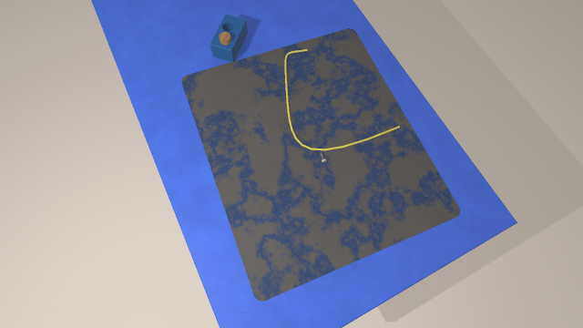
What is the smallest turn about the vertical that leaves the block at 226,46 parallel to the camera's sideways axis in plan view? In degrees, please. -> roughly 72°
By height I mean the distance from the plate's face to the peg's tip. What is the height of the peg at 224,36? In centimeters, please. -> roughly 1.1 centimeters
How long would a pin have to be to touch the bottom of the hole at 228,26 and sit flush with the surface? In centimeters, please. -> roughly 1.3 centimeters
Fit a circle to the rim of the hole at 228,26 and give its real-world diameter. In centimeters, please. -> roughly 2.4 centimeters
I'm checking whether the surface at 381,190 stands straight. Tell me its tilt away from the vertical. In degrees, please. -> roughly 90°
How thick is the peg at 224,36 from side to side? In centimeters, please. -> roughly 2.4 centimeters
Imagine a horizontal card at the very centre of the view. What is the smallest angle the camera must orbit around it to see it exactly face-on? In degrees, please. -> roughly 21°
